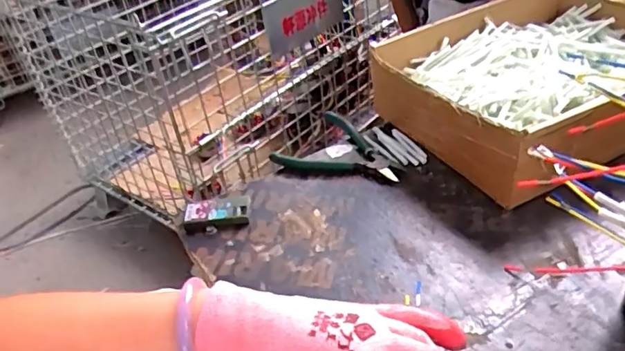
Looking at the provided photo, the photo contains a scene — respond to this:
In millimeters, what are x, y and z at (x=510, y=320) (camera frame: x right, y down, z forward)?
(157, 115, 426)

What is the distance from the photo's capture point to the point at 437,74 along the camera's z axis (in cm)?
60.9

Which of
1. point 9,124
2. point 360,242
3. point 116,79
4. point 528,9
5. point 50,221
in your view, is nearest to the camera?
point 360,242

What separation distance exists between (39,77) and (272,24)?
636 mm

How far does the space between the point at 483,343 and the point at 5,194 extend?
5.591 ft

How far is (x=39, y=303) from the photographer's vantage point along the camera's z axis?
0.36 metres

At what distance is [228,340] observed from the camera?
1.101 feet

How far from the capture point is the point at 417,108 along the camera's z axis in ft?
1.95

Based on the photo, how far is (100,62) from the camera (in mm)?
1257

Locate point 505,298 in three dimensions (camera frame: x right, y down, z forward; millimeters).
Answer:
(160, 101, 443)

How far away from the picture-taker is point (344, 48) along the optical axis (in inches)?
52.75

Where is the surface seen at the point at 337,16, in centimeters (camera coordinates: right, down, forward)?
(5.7, -37.3, 125.8)

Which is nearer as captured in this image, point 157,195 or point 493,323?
point 493,323

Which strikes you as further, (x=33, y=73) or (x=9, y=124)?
(x=9, y=124)

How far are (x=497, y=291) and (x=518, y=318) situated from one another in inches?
1.14

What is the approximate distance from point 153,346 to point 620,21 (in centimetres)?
66.1

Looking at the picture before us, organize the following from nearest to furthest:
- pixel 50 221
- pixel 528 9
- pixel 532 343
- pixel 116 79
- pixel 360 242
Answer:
pixel 532 343 < pixel 360 242 < pixel 528 9 < pixel 116 79 < pixel 50 221

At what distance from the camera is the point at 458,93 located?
57.6 cm

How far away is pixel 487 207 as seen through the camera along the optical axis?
1.739 feet

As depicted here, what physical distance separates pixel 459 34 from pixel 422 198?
24.4 cm

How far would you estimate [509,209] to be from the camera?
52.5 cm

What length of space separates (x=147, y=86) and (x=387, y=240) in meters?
0.88
